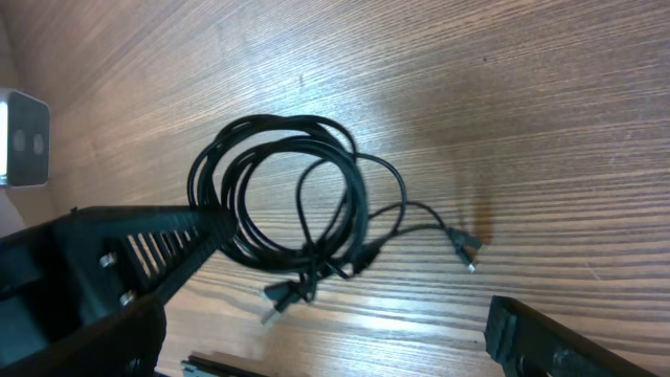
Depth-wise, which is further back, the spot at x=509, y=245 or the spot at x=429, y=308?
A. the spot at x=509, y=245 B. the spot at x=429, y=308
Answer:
B.
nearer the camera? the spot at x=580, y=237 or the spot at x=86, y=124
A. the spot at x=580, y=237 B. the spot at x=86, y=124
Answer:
A.
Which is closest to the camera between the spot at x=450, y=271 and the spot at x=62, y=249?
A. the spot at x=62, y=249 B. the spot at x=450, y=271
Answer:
A.
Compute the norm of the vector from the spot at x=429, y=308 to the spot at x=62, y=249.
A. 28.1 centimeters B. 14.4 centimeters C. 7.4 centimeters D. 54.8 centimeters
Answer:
A.
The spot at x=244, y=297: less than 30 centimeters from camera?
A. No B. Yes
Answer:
A.
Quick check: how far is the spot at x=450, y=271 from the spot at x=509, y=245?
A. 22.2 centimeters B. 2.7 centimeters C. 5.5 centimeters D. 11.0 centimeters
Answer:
C.
